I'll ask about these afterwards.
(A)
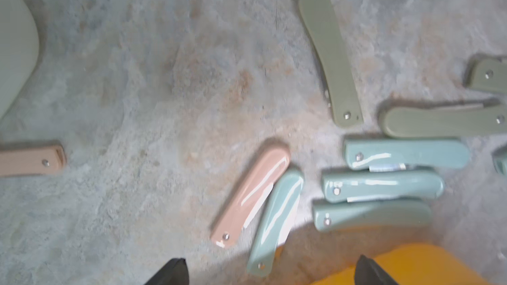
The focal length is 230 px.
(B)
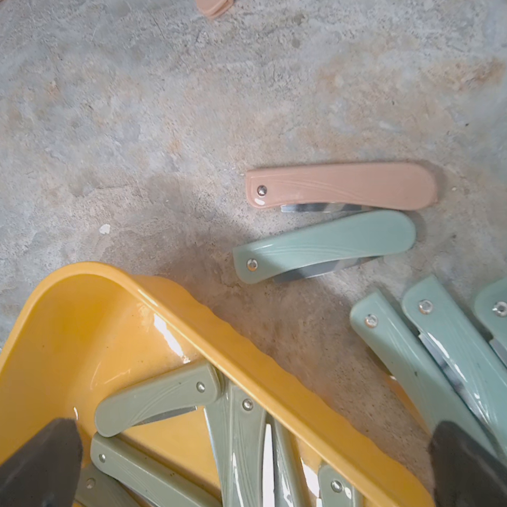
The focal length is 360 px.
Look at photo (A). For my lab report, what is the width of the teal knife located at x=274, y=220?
26 mm.
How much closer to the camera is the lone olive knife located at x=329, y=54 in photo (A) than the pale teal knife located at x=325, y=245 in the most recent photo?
30 mm.
